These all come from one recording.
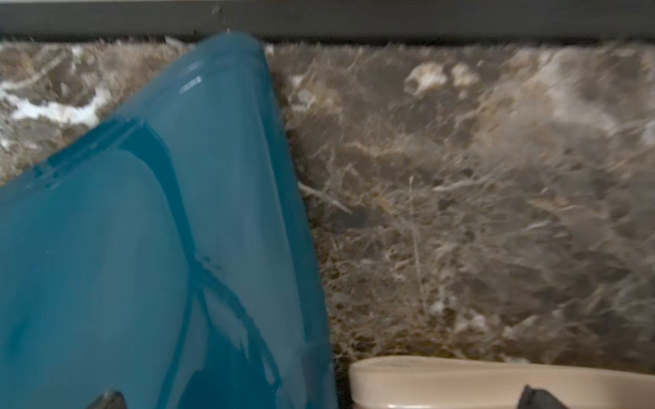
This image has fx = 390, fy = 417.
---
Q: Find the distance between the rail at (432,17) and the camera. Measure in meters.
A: From where the picture was taken, the rail at (432,17) is about 0.180 m away.
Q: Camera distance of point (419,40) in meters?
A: The camera sees point (419,40) at a depth of 0.177 m.
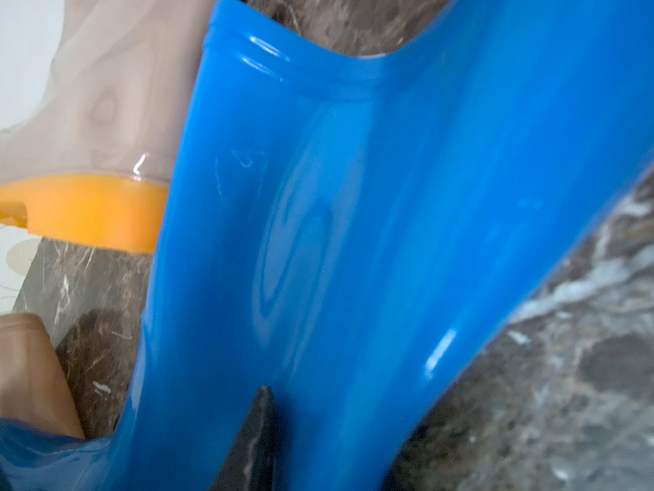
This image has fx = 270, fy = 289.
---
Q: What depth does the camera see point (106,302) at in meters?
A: Along the camera's viewing axis, point (106,302) is 0.191 m out.
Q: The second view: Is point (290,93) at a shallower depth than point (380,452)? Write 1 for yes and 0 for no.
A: 0
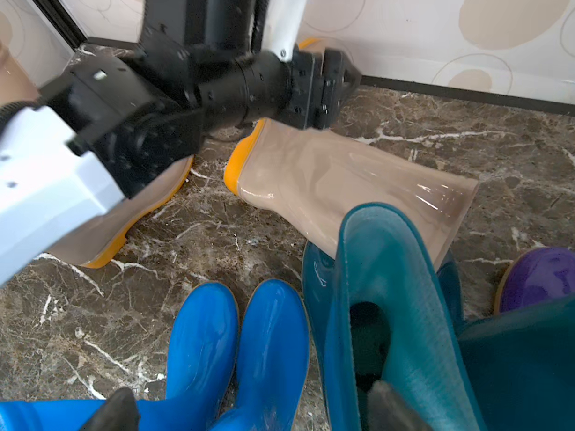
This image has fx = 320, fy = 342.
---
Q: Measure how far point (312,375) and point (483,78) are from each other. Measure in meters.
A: The direct distance between point (312,375) and point (483,78) works out to 0.464 m.
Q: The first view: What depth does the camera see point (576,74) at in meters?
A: The photo places point (576,74) at a depth of 0.150 m.
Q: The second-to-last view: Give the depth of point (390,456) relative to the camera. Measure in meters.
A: Point (390,456) lies at roughly 0.067 m from the camera.
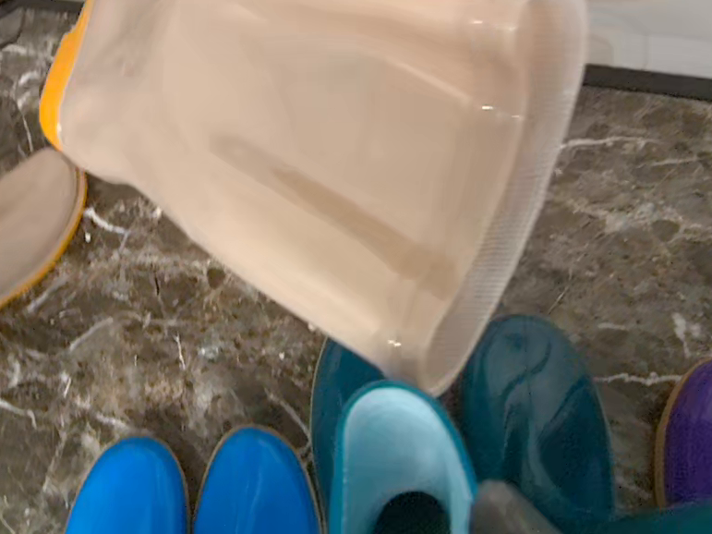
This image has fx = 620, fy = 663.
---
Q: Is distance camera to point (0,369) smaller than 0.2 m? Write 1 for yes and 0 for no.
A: 0
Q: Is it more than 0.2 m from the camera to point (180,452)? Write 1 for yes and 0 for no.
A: 1
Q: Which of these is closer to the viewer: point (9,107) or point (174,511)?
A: Of point (174,511) and point (9,107), the one nearer the lens is point (174,511).
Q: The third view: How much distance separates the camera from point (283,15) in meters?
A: The camera is separated from point (283,15) by 0.264 m.
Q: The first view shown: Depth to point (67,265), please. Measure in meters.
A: The photo places point (67,265) at a depth of 0.172 m.
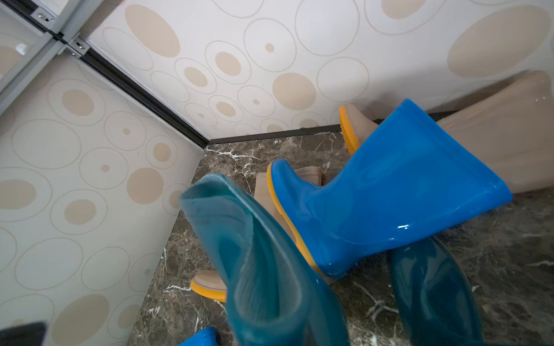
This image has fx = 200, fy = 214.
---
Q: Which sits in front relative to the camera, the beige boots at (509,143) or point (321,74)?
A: Checking the beige boots at (509,143) against point (321,74), the one with less depth is the beige boots at (509,143).
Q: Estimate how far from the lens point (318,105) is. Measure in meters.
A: The photo places point (318,105) at a depth of 0.494 m.
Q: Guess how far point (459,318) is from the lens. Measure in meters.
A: The depth of point (459,318) is 0.226 m.
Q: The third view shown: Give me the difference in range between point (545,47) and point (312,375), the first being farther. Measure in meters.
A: The extra depth of point (545,47) over point (312,375) is 0.074 m.
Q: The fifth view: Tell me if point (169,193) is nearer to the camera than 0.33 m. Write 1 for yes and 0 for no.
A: 0
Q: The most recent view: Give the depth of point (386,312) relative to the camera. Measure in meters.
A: The camera depth at point (386,312) is 0.068 m.
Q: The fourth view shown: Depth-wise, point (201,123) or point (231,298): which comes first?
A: Weighing point (201,123) against point (231,298) for camera distance, the nearer is point (201,123).
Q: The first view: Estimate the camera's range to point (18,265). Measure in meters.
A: Relative to the camera, point (18,265) sits at a depth of 0.181 m.
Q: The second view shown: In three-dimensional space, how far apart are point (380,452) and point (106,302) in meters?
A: A string stretched from point (380,452) to point (106,302) would measure 0.216 m.
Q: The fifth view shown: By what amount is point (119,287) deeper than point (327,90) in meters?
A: Along the optical axis, point (119,287) is offset behind point (327,90) by 0.127 m.
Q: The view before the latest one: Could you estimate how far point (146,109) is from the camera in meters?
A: Judging by eye, point (146,109) is 0.304 m from the camera.
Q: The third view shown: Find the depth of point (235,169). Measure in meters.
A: Point (235,169) is at a depth of 0.420 m.
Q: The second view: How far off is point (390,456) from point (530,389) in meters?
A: The distance of point (530,389) from point (390,456) is about 0.046 m.
